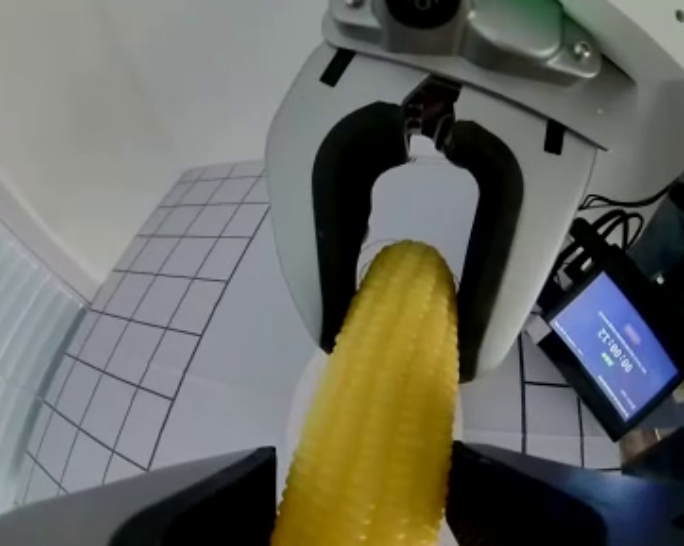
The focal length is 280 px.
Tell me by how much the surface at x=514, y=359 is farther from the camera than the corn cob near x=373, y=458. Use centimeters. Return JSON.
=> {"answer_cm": 14.4}
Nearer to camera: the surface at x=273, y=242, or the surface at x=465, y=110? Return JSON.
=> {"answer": "surface at x=465, y=110"}
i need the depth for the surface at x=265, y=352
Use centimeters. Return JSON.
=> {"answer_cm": 24.2}
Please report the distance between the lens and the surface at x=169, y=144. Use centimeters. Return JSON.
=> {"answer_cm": 45.3}
